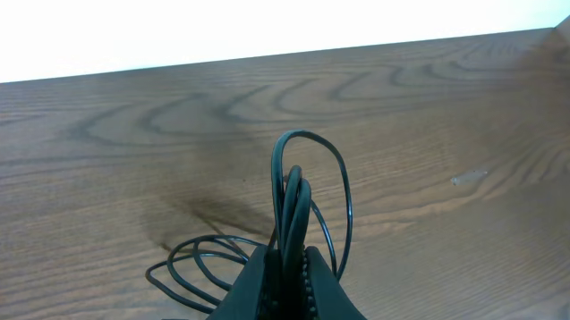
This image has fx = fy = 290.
Pixel <398, 241> lies at roughly 42.9 cm from the camera.
Looking through the camera, pixel <55, 279> is about 33.2 cm away.
In terms of distance to the camera, between pixel <148, 122> and pixel <487, 38> the larger belongs to pixel <487, 38>.
